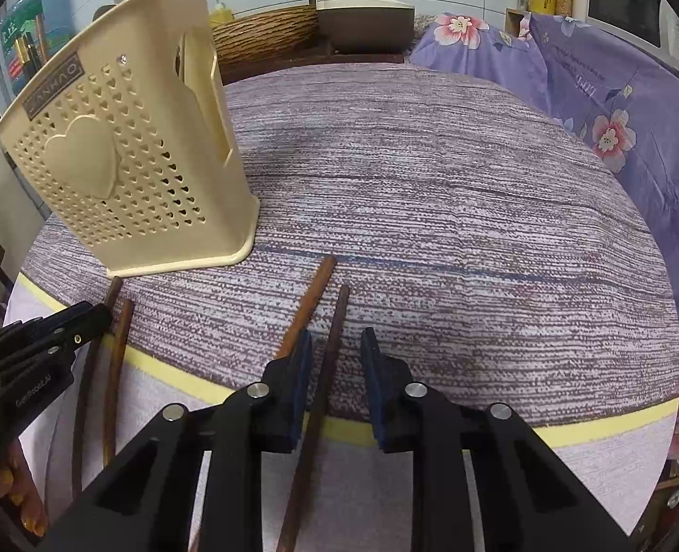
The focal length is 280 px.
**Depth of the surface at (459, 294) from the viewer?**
Somewhere near 140 millimetres.

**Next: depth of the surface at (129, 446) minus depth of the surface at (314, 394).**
-70 millimetres.

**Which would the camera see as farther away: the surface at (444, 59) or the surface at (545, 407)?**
The surface at (444, 59) is farther.

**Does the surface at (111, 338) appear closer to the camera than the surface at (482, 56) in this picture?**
Yes

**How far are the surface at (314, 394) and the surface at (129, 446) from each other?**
Roughly 83 millimetres in a straight line.

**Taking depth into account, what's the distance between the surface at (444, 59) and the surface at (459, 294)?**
Best guess: 632 millimetres.

